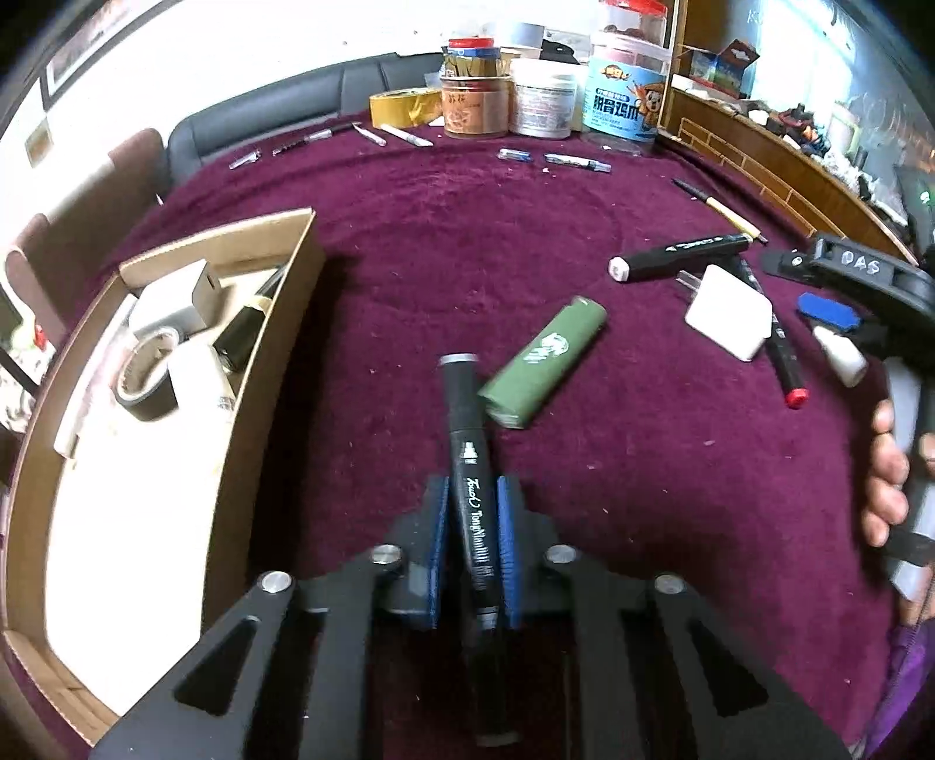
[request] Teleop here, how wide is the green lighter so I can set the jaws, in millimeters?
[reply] roughly 21mm
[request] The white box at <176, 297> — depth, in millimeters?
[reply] The depth is 151mm.
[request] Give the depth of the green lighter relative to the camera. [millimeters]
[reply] About 146mm.
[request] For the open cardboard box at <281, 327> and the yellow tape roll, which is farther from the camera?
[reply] That would be the yellow tape roll.
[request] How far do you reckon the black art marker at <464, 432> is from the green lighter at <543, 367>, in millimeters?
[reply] Roughly 45mm in a straight line.
